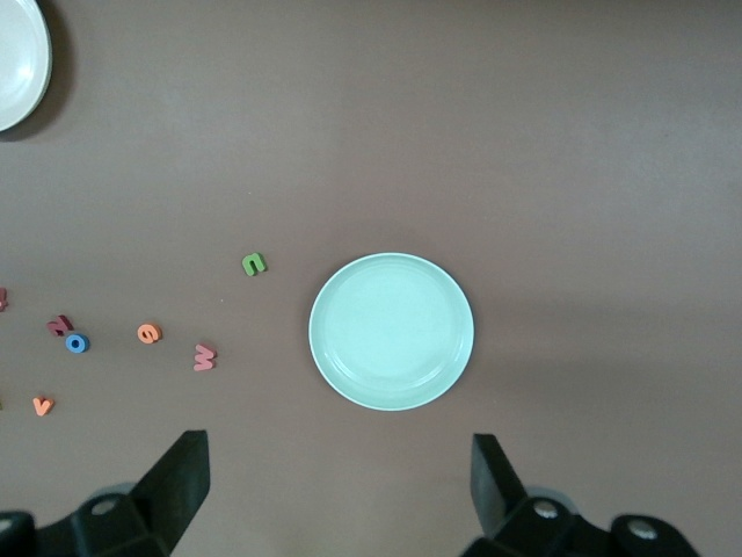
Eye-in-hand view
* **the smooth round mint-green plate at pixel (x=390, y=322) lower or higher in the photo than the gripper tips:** Higher.
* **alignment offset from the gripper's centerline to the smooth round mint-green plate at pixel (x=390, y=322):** 3.5 cm right / 3.8 cm down.
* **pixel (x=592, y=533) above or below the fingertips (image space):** Below.
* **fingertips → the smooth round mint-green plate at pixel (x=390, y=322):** 39.6 cm.
